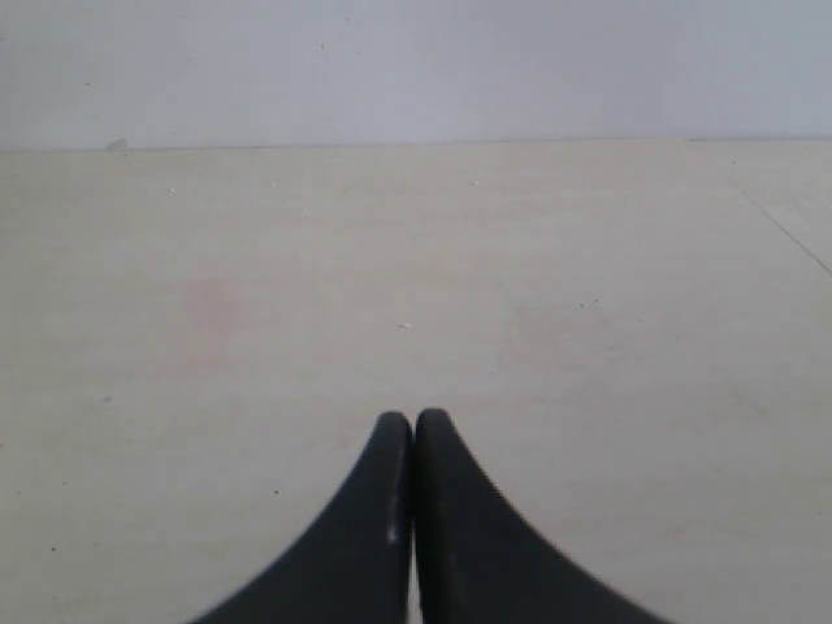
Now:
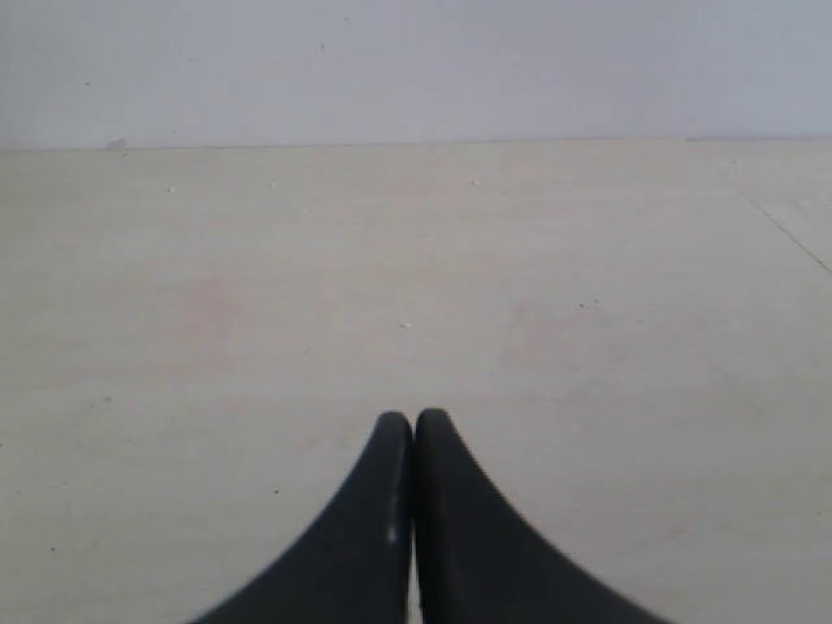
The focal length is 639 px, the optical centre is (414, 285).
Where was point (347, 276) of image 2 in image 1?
[347, 276]
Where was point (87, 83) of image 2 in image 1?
[87, 84]
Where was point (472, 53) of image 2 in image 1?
[472, 54]
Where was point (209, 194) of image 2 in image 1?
[210, 194]
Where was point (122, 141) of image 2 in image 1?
[123, 141]
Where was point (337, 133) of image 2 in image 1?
[337, 133]
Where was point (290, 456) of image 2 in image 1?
[290, 457]
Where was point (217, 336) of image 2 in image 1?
[217, 336]
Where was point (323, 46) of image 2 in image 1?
[322, 46]
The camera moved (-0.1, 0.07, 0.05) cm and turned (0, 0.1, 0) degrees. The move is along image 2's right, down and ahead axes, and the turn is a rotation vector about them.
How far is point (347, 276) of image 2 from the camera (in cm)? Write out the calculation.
In image 1: (347, 276)
Lens distortion: small
With the camera's turn undone = (347, 276) rotated by (0, -0.1, 0) degrees = (346, 276)
Disparity in x = 346 - 347 = -1 px, too small to triangulate
Depth by eye ≈ 48.3 cm
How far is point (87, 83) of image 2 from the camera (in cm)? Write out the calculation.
In image 1: (87, 84)
Lens distortion: small
With the camera's turn undone = (87, 84) rotated by (0, -0.1, 0) degrees = (86, 84)
Disparity in x = 86 - 87 = -1 px, too small to triangulate
Depth by eye ≈ 62.2 cm
